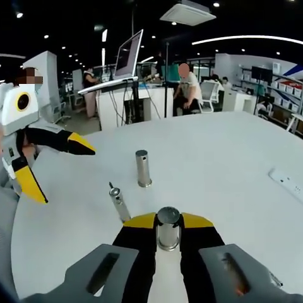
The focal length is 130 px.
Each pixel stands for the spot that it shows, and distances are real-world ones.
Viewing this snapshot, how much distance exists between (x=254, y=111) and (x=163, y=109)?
9.107 ft

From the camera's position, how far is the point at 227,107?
2.838 metres

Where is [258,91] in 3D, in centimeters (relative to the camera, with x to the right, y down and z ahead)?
(275.5, -162.2, 239.7)

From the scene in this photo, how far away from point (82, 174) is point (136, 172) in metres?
0.123

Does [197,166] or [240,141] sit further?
[240,141]

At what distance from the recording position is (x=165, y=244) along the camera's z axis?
129 millimetres

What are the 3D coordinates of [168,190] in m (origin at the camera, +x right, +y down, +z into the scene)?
(0.028, 0.066, 0.220)

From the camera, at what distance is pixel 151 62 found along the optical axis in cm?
429.0

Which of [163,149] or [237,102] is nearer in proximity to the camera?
[163,149]

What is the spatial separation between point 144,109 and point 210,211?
2.148 meters

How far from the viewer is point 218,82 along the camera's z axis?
272.3cm

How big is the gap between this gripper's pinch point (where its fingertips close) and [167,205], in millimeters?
73

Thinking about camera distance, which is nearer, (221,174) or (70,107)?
(221,174)

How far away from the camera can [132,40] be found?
19.51 inches

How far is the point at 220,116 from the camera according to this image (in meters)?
0.598

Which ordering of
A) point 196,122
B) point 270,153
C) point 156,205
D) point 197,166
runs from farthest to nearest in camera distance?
point 196,122, point 270,153, point 197,166, point 156,205

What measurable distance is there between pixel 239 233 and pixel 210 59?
6418 millimetres

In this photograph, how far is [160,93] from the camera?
75.14 inches

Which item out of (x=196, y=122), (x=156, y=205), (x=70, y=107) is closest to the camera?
(x=156, y=205)

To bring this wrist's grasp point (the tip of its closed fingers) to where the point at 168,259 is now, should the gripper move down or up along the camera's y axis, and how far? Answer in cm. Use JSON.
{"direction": "down", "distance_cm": 6.4}

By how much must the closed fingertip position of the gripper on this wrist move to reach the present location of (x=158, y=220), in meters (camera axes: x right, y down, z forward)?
(-0.009, -0.005, -0.019)

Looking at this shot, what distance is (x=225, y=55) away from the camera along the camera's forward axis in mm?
3975

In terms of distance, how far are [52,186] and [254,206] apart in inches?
15.76

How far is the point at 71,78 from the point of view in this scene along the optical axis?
3.746 m

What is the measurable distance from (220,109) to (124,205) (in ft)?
12.029

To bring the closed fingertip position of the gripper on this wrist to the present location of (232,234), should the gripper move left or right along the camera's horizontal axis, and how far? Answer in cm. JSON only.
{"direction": "right", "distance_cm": 9.5}

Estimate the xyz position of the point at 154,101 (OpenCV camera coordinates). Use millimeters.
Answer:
(36, -767, 1975)
